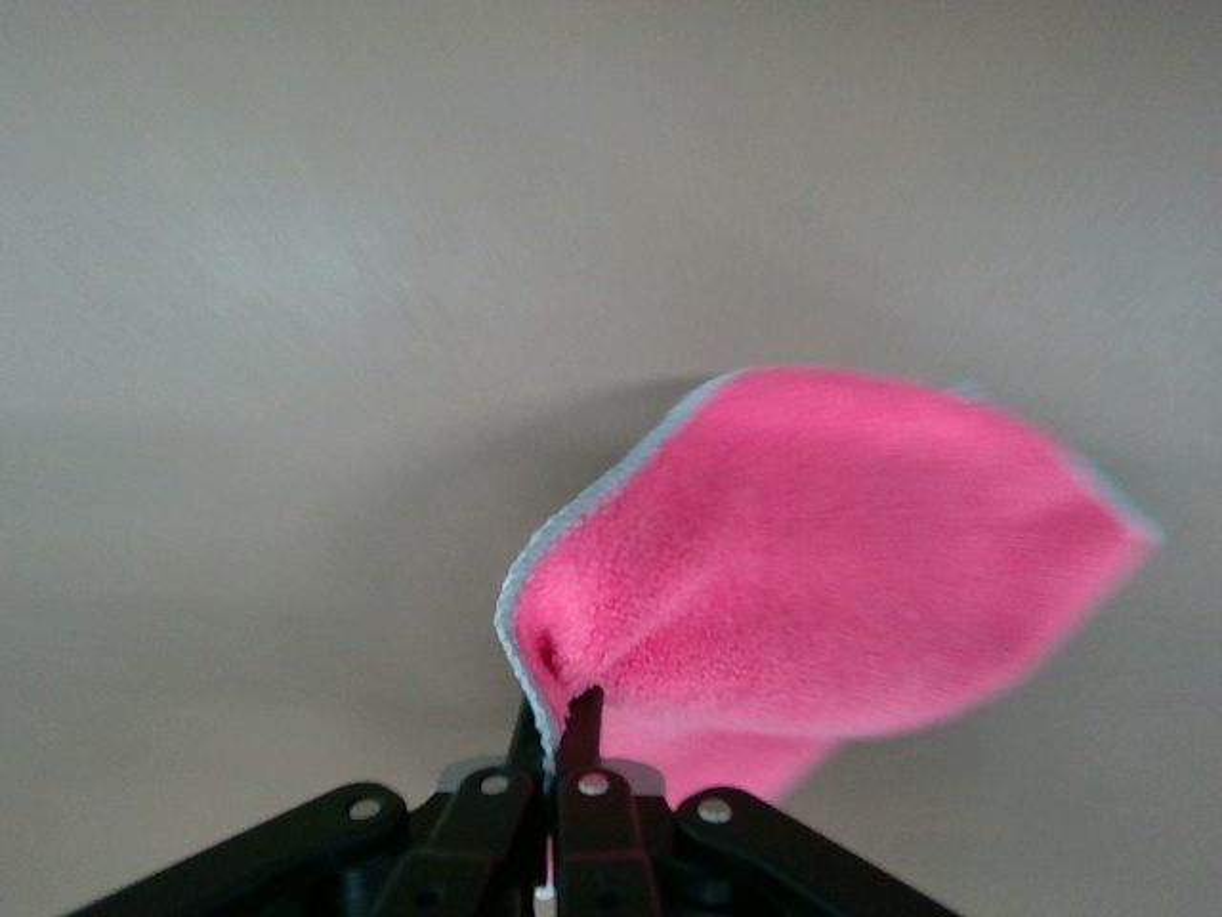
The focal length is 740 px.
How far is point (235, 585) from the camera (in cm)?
27.8
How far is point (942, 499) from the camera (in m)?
0.25
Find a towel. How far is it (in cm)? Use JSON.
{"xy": [833, 558], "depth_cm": 23.7}
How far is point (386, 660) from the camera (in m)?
0.28
